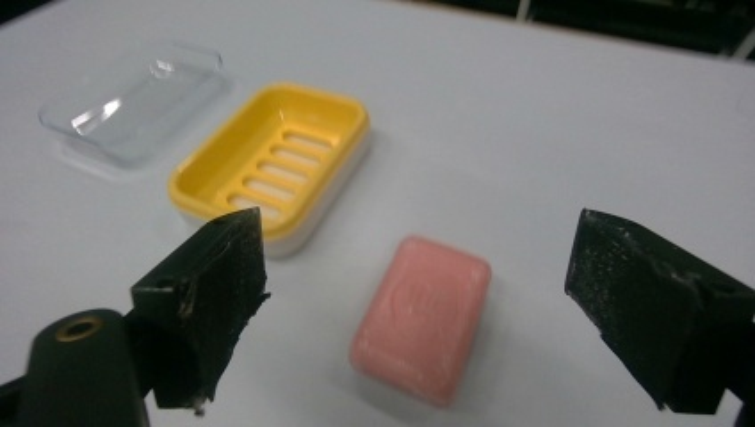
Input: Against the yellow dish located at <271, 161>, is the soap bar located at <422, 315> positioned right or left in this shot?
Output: right
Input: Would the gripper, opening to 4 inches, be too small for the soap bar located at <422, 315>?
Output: no
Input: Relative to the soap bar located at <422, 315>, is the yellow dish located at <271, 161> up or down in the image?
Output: up
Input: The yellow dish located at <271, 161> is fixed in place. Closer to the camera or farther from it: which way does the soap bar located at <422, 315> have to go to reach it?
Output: farther
